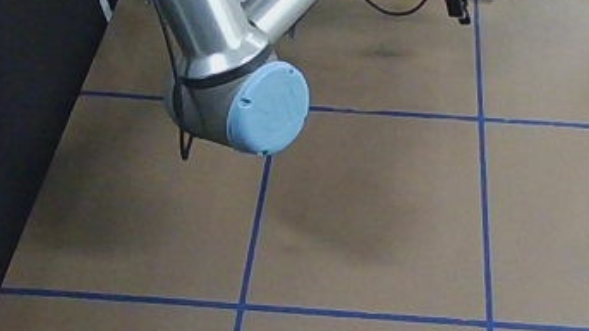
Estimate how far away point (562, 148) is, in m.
1.199
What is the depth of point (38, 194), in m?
1.148
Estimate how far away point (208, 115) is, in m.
0.760
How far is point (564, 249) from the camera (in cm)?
108.3
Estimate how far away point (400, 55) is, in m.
1.332
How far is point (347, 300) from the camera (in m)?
1.026
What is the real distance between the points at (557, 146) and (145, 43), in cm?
87.0
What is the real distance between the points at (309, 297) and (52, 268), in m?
0.435
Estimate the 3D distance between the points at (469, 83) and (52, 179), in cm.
81.4
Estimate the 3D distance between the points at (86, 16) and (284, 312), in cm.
79.8
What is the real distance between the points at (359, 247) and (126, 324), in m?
0.392
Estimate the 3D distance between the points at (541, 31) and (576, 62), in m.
0.108
